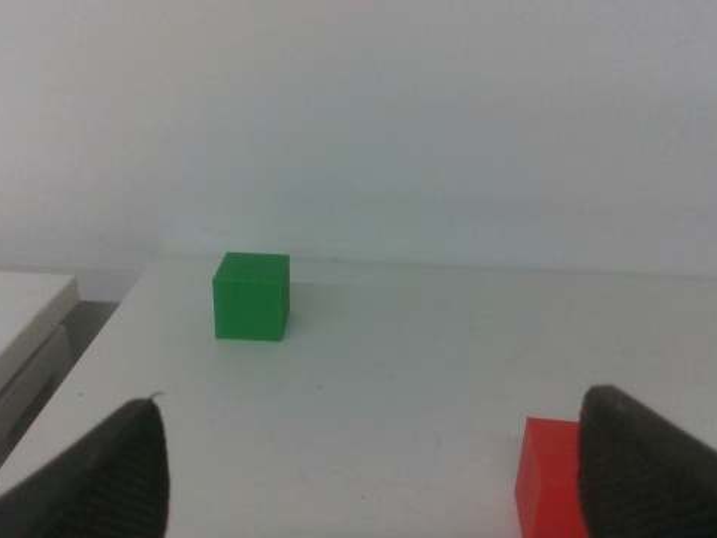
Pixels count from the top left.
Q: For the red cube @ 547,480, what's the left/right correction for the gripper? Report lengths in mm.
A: Looks like 92 mm to the right.
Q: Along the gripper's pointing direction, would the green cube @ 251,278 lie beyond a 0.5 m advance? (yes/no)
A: No.
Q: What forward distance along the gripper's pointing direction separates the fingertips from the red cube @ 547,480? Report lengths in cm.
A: It's 17.0 cm.
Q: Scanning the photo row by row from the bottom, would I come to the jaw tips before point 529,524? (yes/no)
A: No.
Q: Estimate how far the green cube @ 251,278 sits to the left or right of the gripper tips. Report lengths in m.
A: For the green cube @ 251,278: 0.076 m to the left.
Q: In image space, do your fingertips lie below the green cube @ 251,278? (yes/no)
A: Yes.
